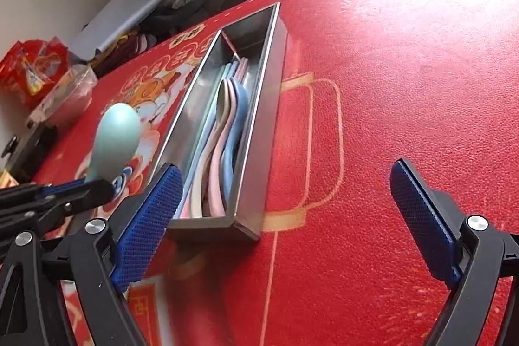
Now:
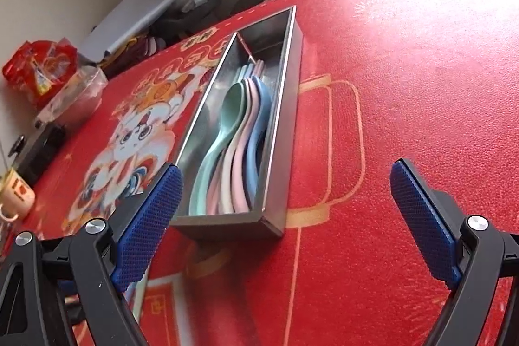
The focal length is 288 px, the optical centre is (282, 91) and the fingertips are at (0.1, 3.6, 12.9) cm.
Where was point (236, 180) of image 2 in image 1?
[213, 183]
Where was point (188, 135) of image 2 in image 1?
[169, 136]
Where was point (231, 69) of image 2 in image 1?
[215, 68]
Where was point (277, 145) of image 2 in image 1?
[253, 146]
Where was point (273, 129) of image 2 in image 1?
[248, 131]
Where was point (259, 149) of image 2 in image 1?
[235, 151]
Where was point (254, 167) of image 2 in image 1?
[230, 170]
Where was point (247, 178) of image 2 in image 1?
[223, 181]
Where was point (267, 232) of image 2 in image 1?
[243, 236]
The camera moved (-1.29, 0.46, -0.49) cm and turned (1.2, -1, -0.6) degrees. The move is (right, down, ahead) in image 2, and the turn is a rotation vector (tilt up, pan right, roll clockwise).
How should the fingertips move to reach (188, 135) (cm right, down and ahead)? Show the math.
Same point in image 1: (169, 136)
Lens distortion: too large to triangulate
Depth by eye ≈ 24.0 cm
Right of the camera ≈ -8.3 cm
Down from the camera ≈ 3.9 cm
From the fingertips = (right, down, depth) - fingertips = (-8.3, 3.9, 24.0) - (0.1, 3.6, 12.9) = (-8.4, 0.3, 11.1) cm
Would the fingertips close on that exact spot? no
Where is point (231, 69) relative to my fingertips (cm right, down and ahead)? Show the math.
Same point in image 1: (215, 68)
Lens distortion: too large to triangulate
Depth by eye ≈ 34.6 cm
Right of the camera = (x - centre x) · depth / focal length = (231 - 282) · 34.6 / 288 = -6.1 cm
Down from the camera = (y - centre y) · depth / focal length = (69 - 91) · 34.6 / 288 = -2.6 cm
From the fingertips = (right, down, depth) - fingertips = (-6.1, -2.6, 34.6) - (0.1, 3.6, 12.9) = (-6.2, -6.2, 21.7) cm
Would the fingertips close on that exact spot? no
